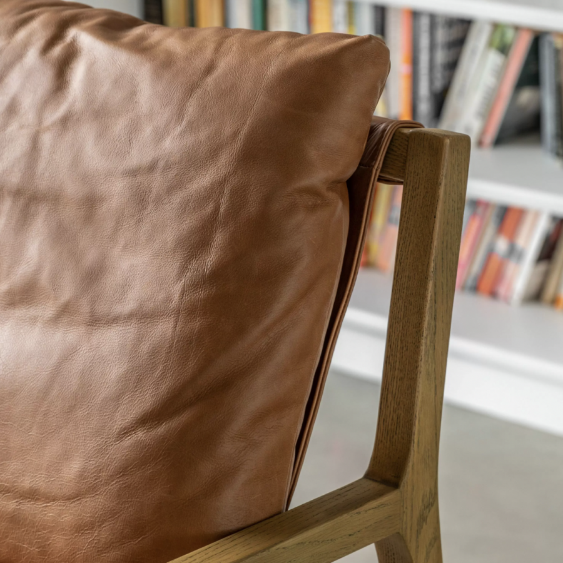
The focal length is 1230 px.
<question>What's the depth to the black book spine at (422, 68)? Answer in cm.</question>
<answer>About 229.4 cm</answer>
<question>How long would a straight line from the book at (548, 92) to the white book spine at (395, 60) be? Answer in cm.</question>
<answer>About 29.5 cm</answer>
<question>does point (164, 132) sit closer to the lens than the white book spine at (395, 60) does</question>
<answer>Yep</answer>
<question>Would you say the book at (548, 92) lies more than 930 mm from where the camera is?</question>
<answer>Yep</answer>
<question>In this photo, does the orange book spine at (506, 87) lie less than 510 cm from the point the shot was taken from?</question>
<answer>Yep</answer>
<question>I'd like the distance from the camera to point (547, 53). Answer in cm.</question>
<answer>About 218.5 cm</answer>
